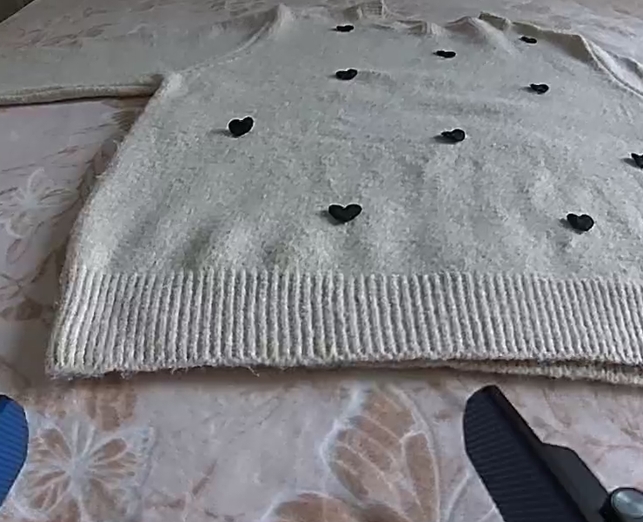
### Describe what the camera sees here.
A light knit sweater with small dark decorations lies flat on a floral-patterned cloth, with parts of a gripper visible at the bottom edge.

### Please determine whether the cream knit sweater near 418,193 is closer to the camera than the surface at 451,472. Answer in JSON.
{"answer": false}

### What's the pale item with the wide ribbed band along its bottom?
a knit sweater

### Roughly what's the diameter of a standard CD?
about 12 cm

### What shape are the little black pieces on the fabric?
They're shaped like hearts.

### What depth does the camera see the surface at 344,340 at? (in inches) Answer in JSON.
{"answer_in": 9.8}

